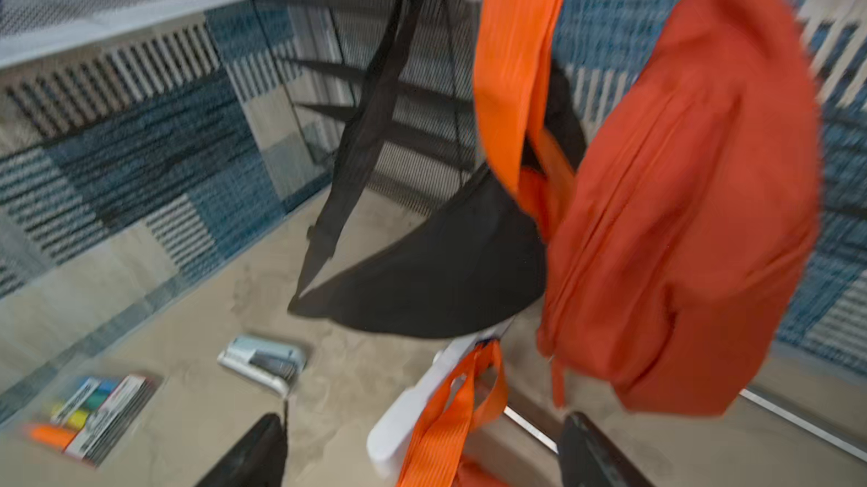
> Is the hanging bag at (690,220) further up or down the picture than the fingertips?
up
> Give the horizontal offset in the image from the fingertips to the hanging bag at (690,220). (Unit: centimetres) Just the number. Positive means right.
+12.2
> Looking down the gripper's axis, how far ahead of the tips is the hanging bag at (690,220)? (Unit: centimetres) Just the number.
9.2
